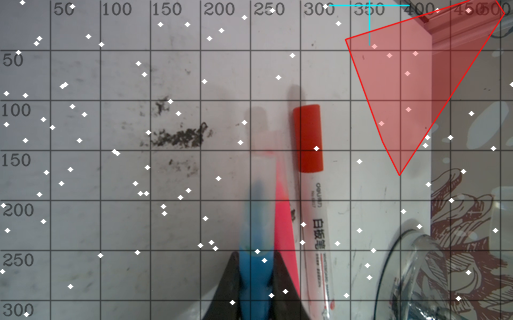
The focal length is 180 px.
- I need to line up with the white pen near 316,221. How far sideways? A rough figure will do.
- The lateral move that lines the hand up with the white pen near 316,221 is 4 cm to the right.
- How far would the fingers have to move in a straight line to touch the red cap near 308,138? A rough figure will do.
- Measured at the fingertips, my distance to the red cap near 308,138 is 7 cm.
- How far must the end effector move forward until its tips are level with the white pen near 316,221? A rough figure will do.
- In the gripper's forward direction, the gap from the tips to the white pen near 316,221 measures 2 cm.
